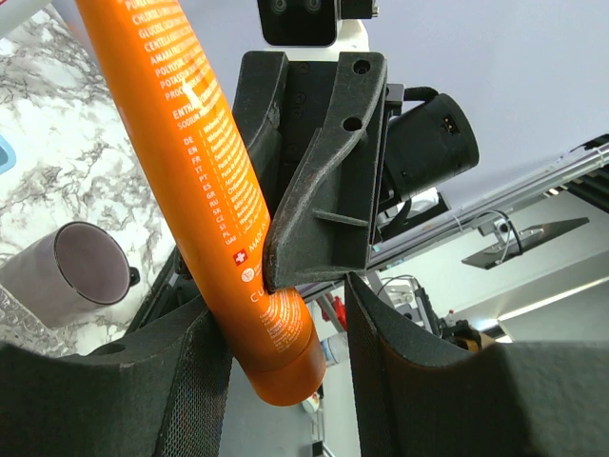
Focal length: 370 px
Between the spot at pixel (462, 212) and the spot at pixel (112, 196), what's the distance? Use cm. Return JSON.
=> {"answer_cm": 72.6}
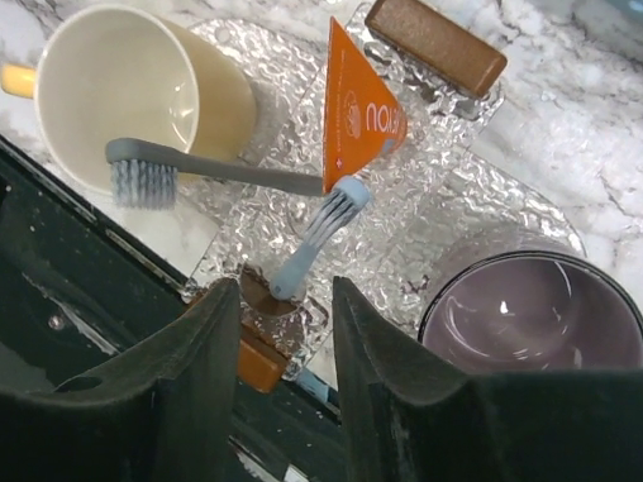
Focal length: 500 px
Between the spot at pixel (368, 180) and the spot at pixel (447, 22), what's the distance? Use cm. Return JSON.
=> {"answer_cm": 7.3}
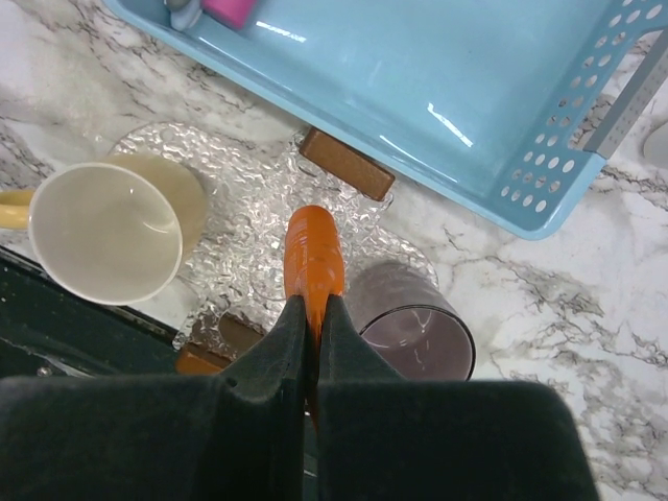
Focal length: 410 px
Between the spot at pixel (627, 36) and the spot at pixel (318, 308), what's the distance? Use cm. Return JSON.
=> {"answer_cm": 28.3}
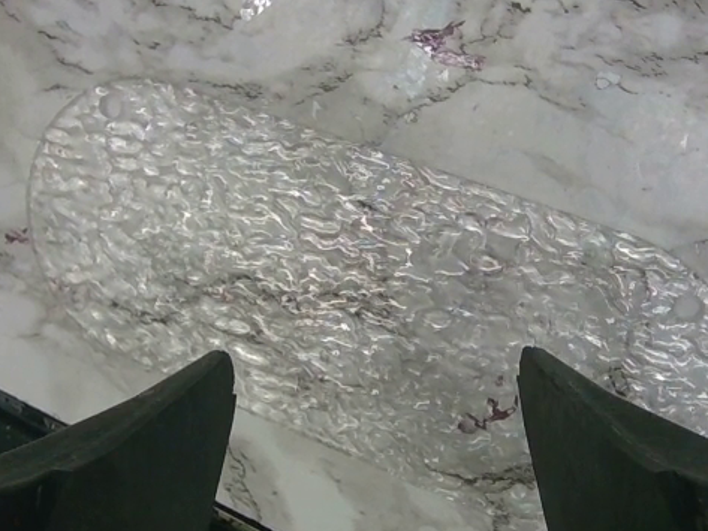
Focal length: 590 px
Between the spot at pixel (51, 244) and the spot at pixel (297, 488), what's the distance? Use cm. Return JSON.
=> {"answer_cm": 15.1}
